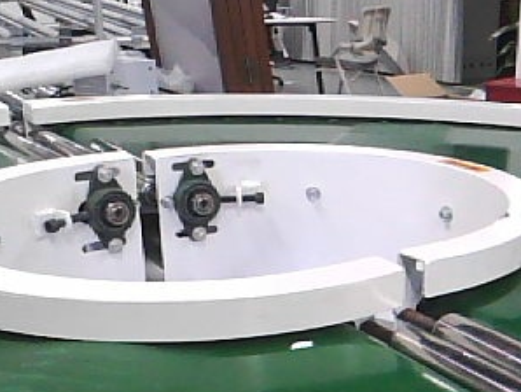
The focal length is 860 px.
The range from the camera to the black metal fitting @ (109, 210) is 104.7 centimeters.
